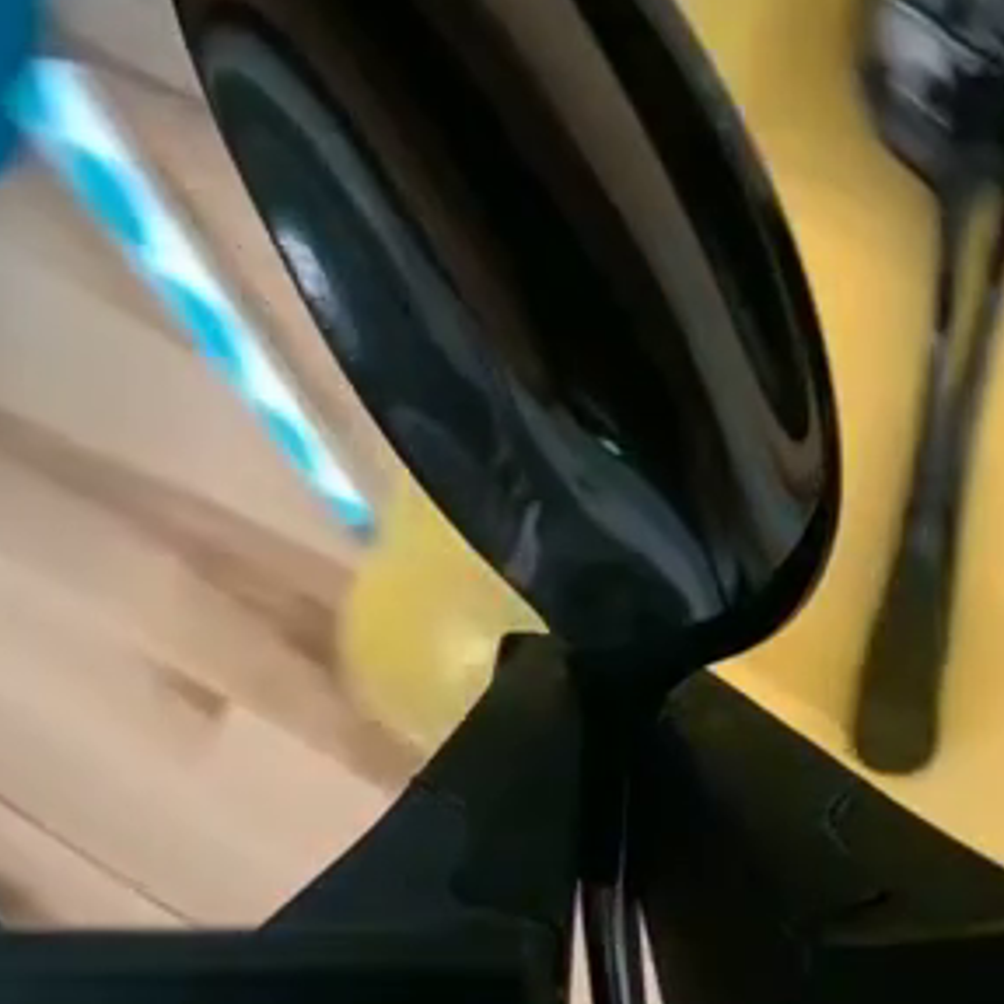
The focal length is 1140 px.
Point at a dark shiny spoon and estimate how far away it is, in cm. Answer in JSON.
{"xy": [477, 124], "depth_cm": 7.9}
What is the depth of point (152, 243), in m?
0.249
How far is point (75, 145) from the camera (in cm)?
24.6
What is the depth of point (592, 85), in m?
0.080
